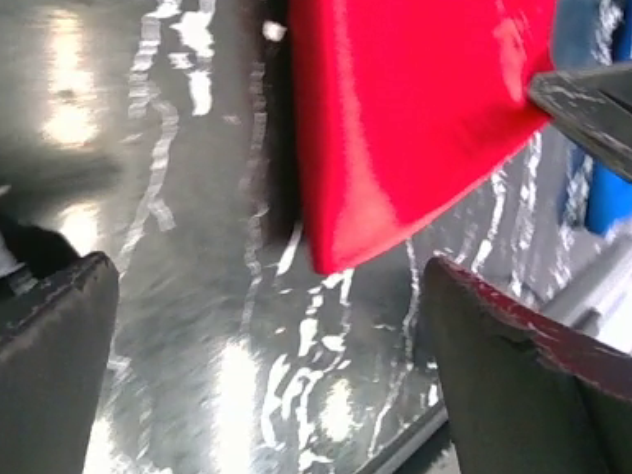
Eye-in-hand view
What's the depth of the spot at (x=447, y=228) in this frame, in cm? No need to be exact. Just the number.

32

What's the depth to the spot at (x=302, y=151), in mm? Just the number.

198

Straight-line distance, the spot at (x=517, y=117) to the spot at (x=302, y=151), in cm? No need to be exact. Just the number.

16

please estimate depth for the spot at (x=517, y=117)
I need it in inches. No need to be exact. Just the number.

13

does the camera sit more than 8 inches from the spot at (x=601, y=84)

yes

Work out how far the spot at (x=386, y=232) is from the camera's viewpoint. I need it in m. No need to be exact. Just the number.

0.23

